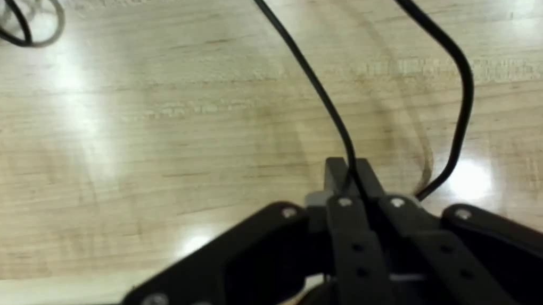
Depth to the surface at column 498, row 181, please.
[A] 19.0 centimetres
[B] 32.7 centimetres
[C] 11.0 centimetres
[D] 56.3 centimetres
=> [A]
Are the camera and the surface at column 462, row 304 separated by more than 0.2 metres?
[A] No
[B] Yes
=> [A]
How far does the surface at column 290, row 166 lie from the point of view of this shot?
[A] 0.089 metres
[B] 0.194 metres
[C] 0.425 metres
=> [B]
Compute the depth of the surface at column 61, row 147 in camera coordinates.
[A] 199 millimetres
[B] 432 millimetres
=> [A]
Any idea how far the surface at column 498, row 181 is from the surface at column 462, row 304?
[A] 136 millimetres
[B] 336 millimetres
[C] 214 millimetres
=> [A]
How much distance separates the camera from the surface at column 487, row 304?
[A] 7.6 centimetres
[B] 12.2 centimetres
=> [A]
